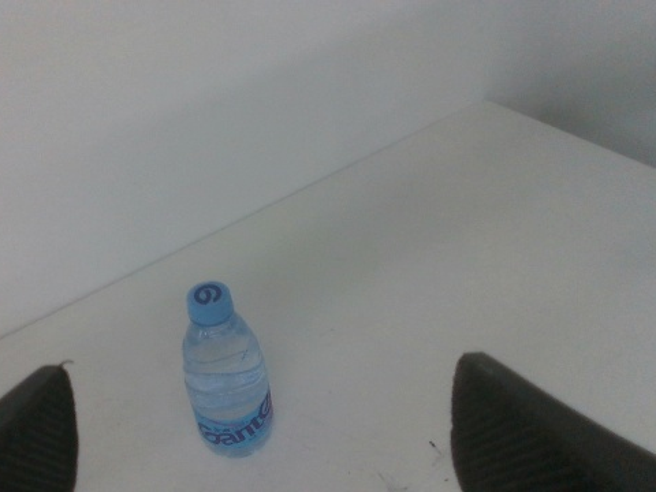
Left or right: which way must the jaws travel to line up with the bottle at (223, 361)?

Left

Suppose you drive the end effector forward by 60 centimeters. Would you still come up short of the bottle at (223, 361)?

No

